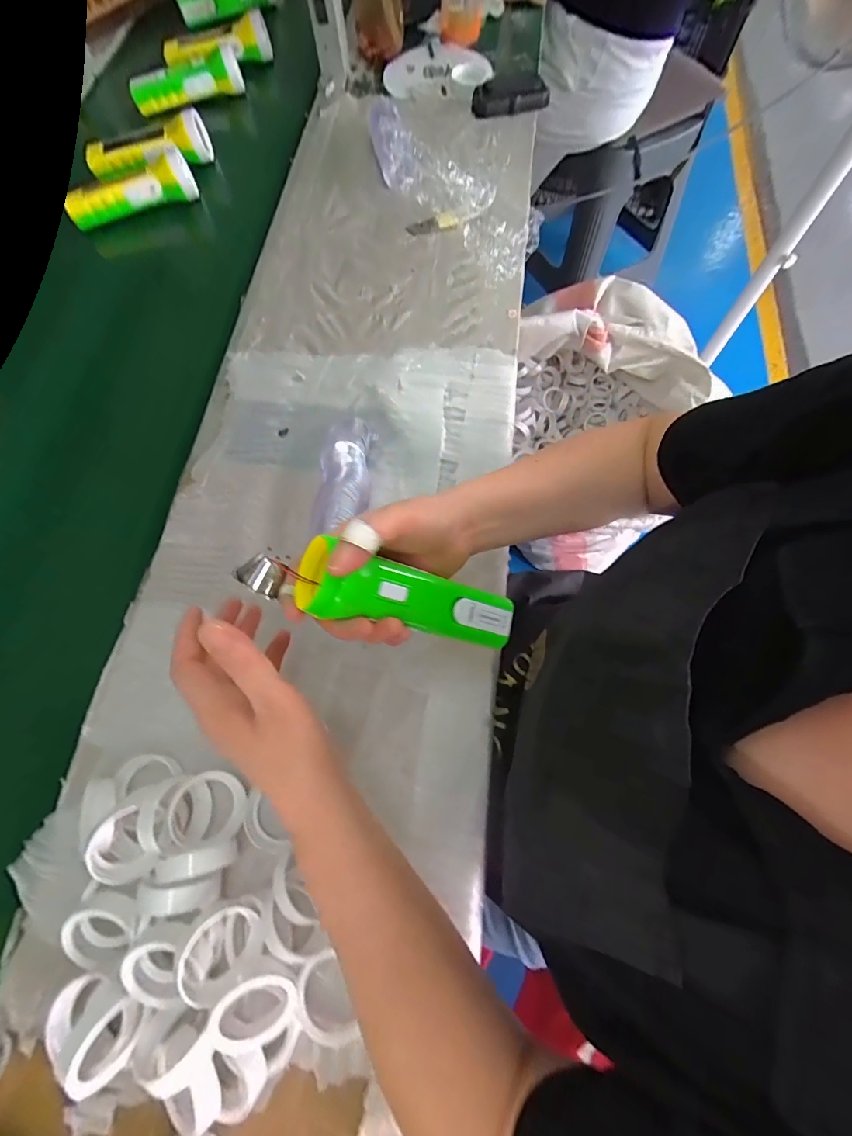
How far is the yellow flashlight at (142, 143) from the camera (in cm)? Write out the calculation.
Endpoints: (91, 173), (208, 132)
Physical size ≈ 15.0 cm
Apparent size = √((208 - 91)² + (173 - 132)²) = 124 px
Focal length ≈ 440 px
Distance from the camera = focal length × physical size / apparent size = 440 × 15.0 / 124 = 53.2 cm
